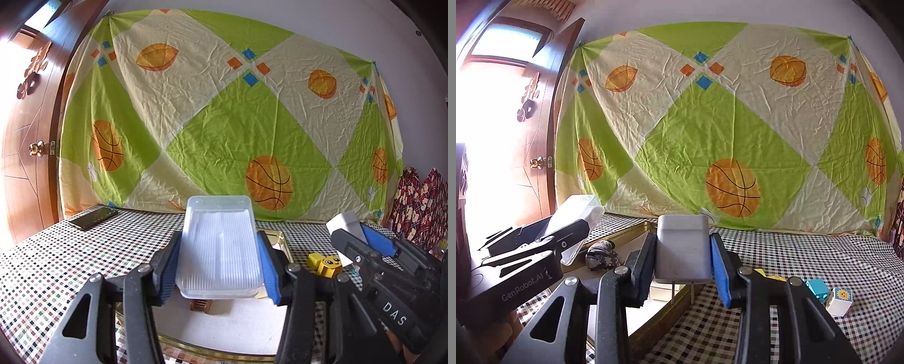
[request] Which is farther out, the white power adapter at (x=683, y=248) or the checked tablecloth at (x=806, y=252)?
[reply] checked tablecloth
[request] Checking: how far is the spot at (x=713, y=129) from my camera right now in mm? Number only.
[reply] 443
[request] Compute the depth of the box at (x=576, y=212) in camera coordinates. (in mm) Number only.
[reply] 150
[request] Does the camera see the spot at (x=777, y=118) at a greater distance than the spot at (x=583, y=146)? (Y/N)
[reply] N
[request] Camera-to-spot at (x=791, y=71) range in mm? Number only.
[reply] 343
[request] For this image, determine the depth of the spot at (x=713, y=67). (in mm) Number only.
[reply] 410
[request] What's the depth of the spot at (x=759, y=303) in this frame in mm? Number only.
[reply] 53
